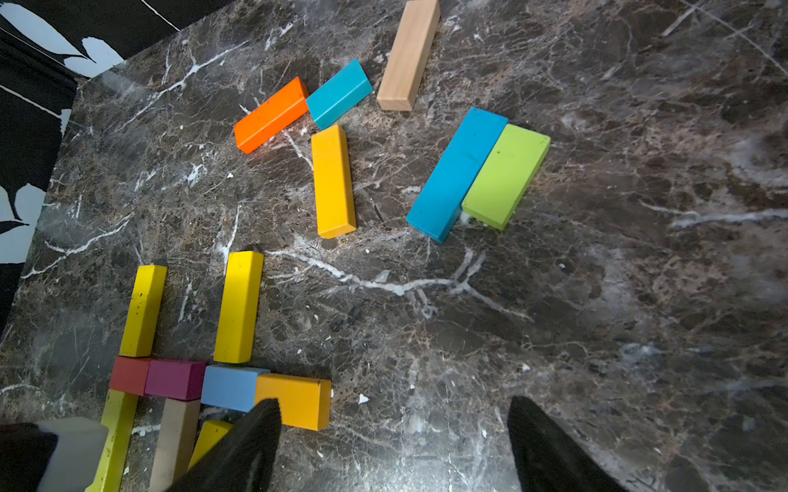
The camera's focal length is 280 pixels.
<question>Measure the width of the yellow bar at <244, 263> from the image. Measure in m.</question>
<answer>0.033</answer>
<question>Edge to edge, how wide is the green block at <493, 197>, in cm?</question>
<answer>3.1</answer>
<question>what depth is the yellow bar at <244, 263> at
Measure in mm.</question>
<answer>251</answer>
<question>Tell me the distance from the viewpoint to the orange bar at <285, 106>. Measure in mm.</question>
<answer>276</answer>
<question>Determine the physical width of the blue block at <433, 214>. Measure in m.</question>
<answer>0.028</answer>
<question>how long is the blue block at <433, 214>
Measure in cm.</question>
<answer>9.2</answer>
